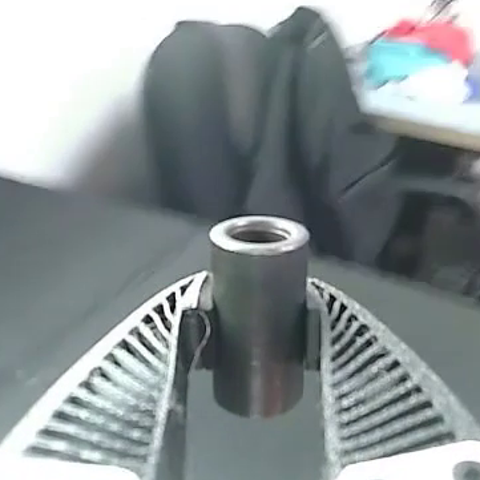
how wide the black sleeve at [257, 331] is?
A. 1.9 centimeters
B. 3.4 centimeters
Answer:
A
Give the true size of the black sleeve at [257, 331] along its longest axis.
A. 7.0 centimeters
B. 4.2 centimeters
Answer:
B
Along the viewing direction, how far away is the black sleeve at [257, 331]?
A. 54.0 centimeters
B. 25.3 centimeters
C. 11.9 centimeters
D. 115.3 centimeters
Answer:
C
